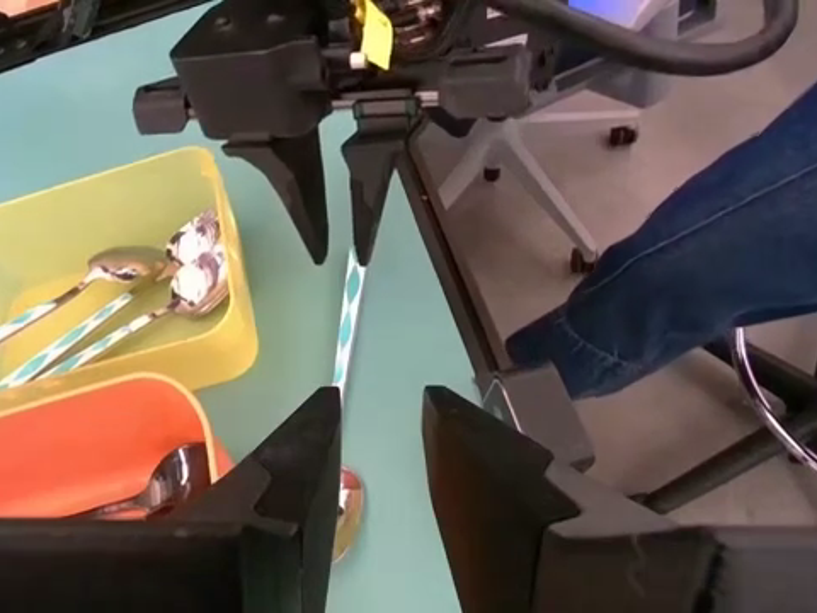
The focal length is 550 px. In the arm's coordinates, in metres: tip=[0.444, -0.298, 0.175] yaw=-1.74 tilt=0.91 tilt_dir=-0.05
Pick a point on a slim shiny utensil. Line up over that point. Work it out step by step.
Slim shiny utensil: pixel (121, 264)
Spot straight below the gripper: (408, 545)
Offset right in the image ≈ -0.160 m
Offset up in the image ≈ 0.159 m
Image right, in the arm's axes = (cos(yaw), sin(yaw)) = (cos(-1.74), sin(-1.74)) = (-0.168, -0.986)
Image up, in the arm's axes = (-sin(yaw), cos(yaw)) = (0.986, -0.168)
Move = offset right * image right + offset up * image up = -0.160 * (-0.168, -0.986) + 0.159 * (0.986, -0.168) = (0.184, 0.131) m
New position = tip + move = (0.444, -0.298) + (0.184, 0.131) = (0.628, -0.167) m
Distance to move = sqrt(0.184^2 + 0.131^2) = 0.226 m
Lined up before moving (within 0.02 m)? 0.226 >= 0.02, so no
